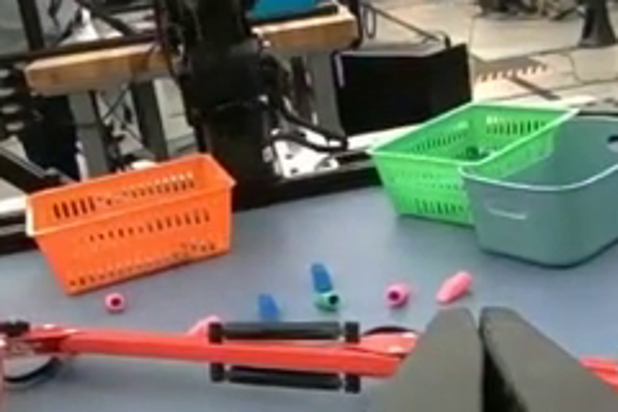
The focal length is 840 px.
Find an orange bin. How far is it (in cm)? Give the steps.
Location: (130, 222)
Edge pixels: (39, 248), (232, 195)
Apparent size = √((232 − 39)² + (248 − 195)²) = 200 px
Real size ≈ 14.2 cm
Depth = focal length × real size ÷ apparent size = 840 × 14.2 ÷ 200 = 59.6 cm
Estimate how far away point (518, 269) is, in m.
0.558
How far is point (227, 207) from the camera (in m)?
0.639
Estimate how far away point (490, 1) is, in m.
5.520
